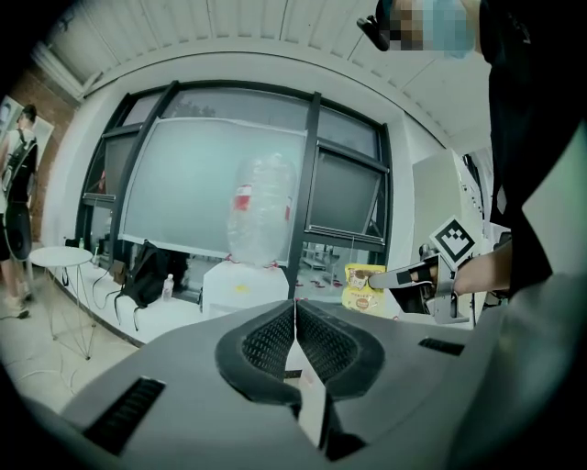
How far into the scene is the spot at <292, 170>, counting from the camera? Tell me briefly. Its depth is about 561 mm.
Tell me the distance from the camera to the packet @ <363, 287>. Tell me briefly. 231 mm from the camera.
